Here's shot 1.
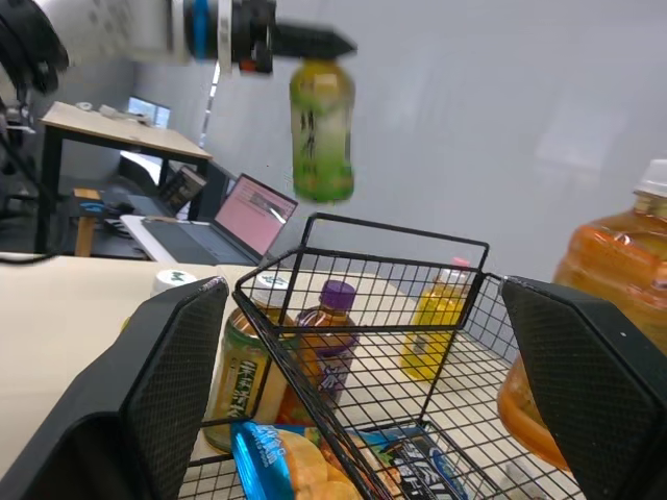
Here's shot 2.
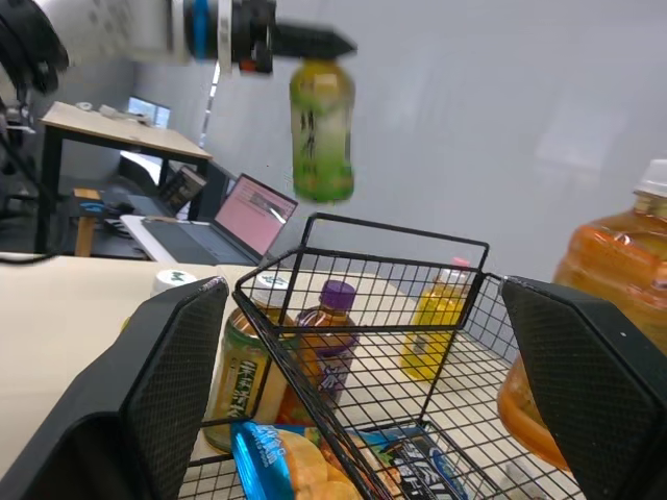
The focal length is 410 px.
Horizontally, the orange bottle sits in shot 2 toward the right.
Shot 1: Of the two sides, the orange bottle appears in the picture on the right.
